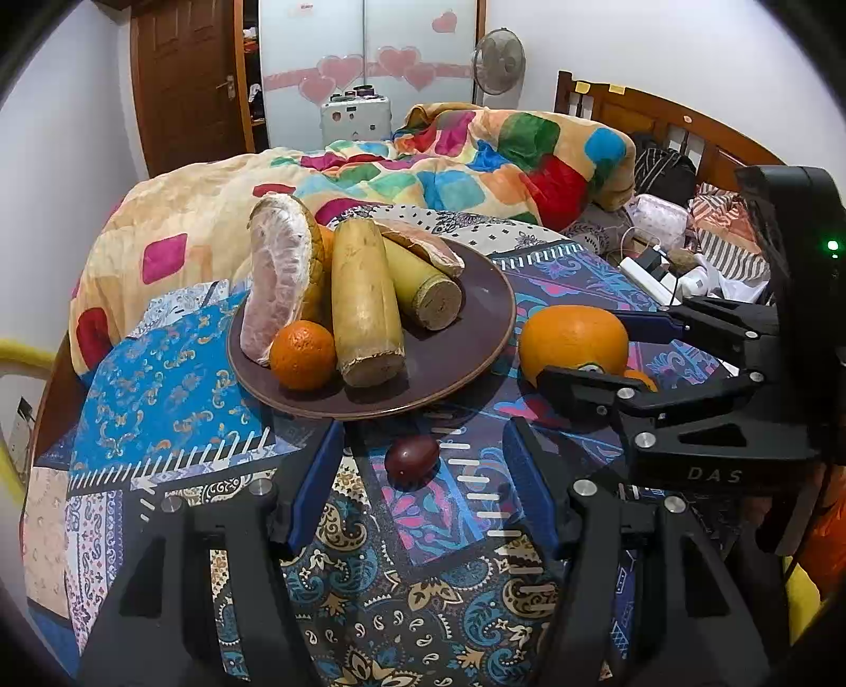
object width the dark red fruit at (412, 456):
0.024 m
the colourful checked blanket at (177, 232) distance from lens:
0.401 m
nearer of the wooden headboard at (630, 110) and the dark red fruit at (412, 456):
the dark red fruit
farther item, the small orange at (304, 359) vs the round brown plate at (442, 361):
the round brown plate
